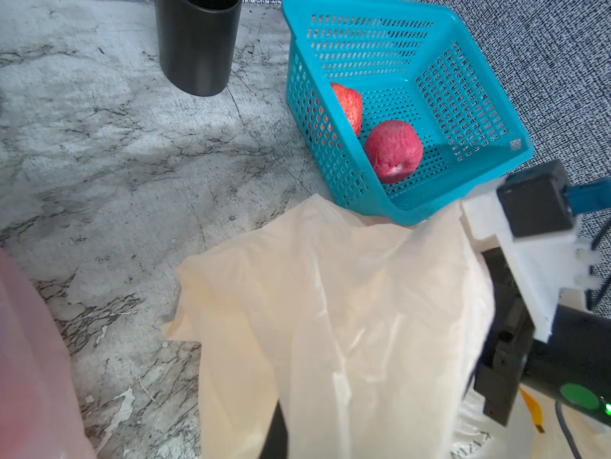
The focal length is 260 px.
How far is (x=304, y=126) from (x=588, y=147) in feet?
1.499

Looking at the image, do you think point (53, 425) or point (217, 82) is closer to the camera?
point (53, 425)

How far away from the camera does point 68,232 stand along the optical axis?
0.679ft

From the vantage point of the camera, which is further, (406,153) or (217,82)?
(406,153)

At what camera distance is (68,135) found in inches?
8.97

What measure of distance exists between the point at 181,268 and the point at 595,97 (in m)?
0.612

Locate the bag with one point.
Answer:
[337,318]

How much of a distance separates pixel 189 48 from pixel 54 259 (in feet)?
0.704

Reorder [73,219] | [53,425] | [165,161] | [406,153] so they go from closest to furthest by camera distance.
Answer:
[53,425]
[73,219]
[165,161]
[406,153]

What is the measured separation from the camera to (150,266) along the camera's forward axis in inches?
8.88

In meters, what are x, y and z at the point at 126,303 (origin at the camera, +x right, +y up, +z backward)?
(-0.152, -0.059, -0.210)

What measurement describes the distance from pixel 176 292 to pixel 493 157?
462mm

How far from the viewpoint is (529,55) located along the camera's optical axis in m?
0.441

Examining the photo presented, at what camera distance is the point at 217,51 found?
10.22 inches

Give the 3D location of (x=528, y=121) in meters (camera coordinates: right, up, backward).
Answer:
(0.387, 0.177, -0.466)

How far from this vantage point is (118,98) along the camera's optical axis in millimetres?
258

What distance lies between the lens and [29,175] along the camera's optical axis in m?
0.207

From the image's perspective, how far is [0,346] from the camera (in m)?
0.120
